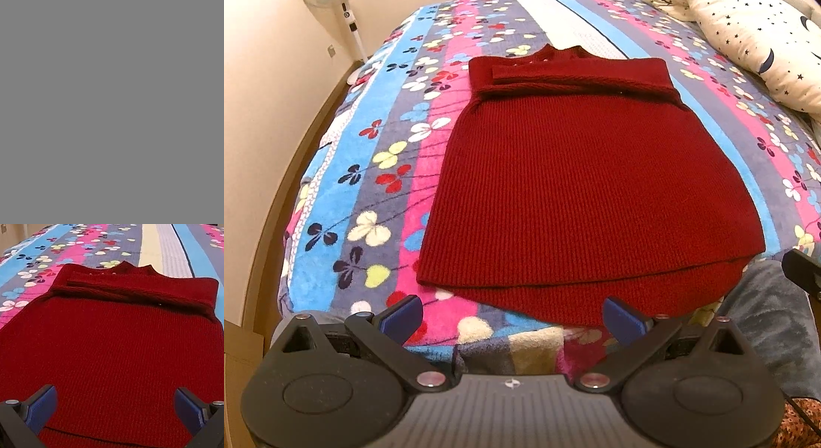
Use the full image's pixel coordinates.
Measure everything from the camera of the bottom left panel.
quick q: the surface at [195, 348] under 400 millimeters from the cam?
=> nope
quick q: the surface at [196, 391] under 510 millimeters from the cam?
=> yep
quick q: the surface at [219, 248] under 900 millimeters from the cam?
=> nope
